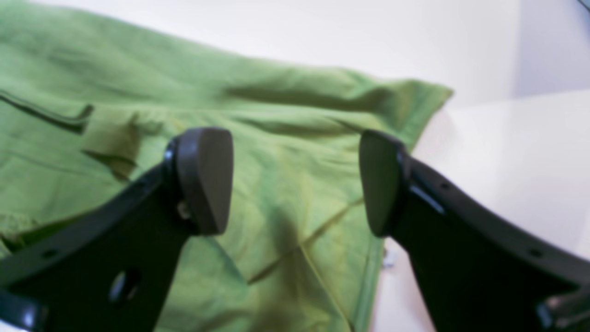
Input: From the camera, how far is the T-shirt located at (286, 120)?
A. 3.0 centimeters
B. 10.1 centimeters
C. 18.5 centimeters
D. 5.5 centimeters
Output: C
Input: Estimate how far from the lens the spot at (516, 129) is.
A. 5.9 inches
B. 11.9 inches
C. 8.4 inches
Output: C
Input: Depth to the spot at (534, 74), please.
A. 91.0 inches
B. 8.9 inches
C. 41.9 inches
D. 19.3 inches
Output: B
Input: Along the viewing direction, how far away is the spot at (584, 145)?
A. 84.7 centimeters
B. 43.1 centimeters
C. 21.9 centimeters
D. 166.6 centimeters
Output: C
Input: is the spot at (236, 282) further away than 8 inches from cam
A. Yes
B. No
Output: B
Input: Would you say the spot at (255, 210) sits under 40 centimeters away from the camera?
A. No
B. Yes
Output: B
